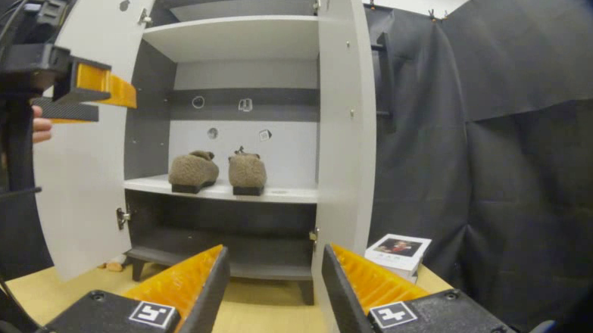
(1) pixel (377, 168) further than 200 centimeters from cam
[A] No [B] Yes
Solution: A
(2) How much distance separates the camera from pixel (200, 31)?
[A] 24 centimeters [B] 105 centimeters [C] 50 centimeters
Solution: C
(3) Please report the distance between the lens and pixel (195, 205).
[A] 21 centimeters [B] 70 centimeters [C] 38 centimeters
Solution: B
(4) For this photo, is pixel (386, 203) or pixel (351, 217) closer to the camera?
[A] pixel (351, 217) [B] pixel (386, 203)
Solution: A
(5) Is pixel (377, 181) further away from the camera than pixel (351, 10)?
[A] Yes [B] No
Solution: A
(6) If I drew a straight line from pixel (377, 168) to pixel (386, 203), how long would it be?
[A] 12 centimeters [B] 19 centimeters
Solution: B
